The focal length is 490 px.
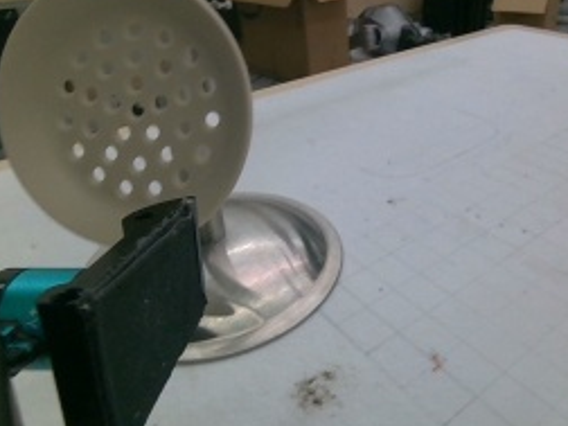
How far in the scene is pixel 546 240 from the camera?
277 mm

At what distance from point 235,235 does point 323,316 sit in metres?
0.081

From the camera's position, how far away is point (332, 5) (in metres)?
2.313

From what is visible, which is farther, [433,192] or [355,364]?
[433,192]

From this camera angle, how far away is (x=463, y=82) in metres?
0.524

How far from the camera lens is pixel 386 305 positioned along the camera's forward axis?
0.249 meters

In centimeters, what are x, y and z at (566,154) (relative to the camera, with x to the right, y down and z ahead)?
(22.7, -4.7, 36.4)

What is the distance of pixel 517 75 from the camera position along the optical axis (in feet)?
1.737

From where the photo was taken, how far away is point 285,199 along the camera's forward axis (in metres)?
0.343

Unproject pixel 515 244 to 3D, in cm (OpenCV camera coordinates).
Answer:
(13.8, 1.9, 27.8)

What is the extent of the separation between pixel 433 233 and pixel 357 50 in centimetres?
252.2

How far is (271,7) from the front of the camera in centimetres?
239.3

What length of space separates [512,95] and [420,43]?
85.74 inches

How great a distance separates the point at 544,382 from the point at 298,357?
0.109 metres

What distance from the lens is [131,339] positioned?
0.231ft

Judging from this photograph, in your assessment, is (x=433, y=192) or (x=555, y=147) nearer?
(x=433, y=192)

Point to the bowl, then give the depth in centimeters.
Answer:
(291, 262), 27.9 centimeters

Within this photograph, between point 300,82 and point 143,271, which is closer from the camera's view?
point 143,271
